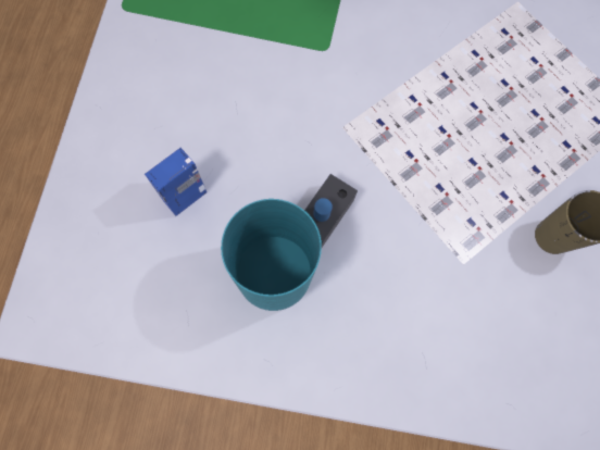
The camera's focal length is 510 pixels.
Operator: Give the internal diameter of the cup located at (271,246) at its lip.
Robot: 8.4 centimetres.
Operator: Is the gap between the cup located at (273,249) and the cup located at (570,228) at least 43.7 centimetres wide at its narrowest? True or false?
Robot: False.
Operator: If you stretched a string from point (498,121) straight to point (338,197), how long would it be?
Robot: 23.1 centimetres.
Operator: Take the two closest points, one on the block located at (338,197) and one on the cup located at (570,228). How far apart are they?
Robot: 20.3 centimetres.
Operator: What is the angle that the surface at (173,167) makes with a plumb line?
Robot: 90 degrees.
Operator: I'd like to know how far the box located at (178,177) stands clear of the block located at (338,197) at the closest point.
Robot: 10.9 centimetres.
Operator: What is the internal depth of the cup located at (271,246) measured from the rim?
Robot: 11.8 centimetres.
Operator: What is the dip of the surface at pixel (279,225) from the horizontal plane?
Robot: 89 degrees.
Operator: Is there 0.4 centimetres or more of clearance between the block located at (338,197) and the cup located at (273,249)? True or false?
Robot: True.
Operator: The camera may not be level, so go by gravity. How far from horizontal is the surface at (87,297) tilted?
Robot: 0 degrees.
